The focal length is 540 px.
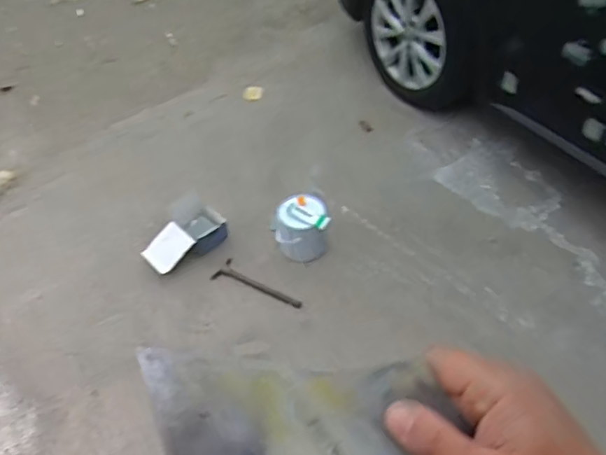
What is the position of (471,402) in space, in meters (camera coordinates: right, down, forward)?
(0.089, 0.092, 0.285)

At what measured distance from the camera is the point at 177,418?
268 mm

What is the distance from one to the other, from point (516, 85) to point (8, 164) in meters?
2.01

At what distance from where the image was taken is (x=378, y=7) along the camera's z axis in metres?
2.26

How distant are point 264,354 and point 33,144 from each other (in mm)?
1490

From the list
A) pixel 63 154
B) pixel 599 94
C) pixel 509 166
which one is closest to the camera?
pixel 599 94

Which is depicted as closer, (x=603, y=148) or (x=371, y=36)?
(x=603, y=148)

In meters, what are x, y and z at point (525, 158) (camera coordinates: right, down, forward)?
(0.787, -0.244, 1.915)

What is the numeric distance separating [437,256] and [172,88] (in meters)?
1.50

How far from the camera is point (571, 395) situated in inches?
61.01

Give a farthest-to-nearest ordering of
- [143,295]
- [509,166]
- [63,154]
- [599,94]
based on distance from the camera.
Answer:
1. [63,154]
2. [509,166]
3. [143,295]
4. [599,94]

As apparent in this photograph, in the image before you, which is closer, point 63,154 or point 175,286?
point 175,286

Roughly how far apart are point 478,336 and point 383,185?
0.77m

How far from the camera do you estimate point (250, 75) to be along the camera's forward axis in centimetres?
249.4

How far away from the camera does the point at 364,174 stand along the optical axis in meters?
2.19

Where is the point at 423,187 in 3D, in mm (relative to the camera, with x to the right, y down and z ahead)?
(450, -148, 2028)

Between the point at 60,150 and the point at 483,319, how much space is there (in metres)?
1.82

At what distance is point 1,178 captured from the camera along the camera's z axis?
84.85 inches

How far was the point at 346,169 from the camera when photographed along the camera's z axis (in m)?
2.23

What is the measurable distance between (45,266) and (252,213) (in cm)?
72.0

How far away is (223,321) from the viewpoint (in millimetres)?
1664

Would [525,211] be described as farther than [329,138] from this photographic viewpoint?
No

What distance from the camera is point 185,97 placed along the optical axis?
8.124ft
